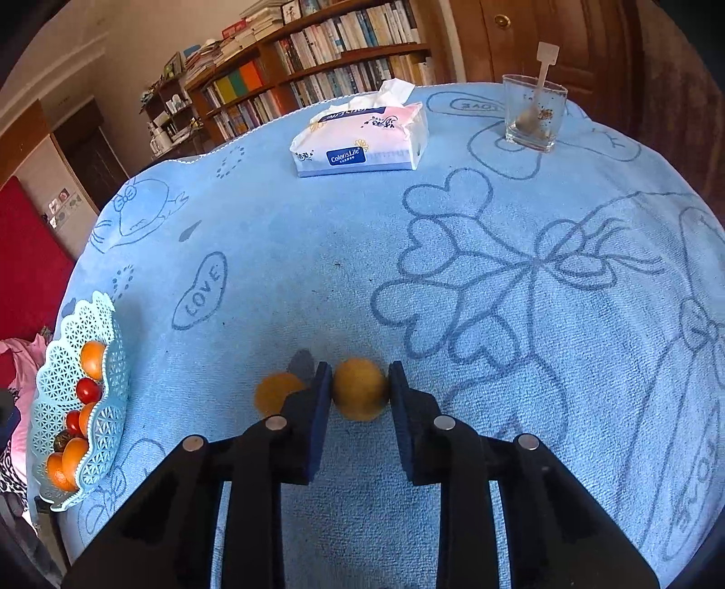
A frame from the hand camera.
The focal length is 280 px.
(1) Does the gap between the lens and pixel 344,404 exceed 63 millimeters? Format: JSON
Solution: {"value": true}
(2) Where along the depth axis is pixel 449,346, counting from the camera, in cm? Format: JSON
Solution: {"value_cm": 13.3}
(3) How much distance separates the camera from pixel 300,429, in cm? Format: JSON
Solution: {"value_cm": 7.7}
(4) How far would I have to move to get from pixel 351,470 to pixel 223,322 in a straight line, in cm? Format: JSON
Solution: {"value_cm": 13.4}
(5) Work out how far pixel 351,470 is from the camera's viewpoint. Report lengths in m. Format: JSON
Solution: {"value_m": 0.109}
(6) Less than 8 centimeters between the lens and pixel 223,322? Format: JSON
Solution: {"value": false}
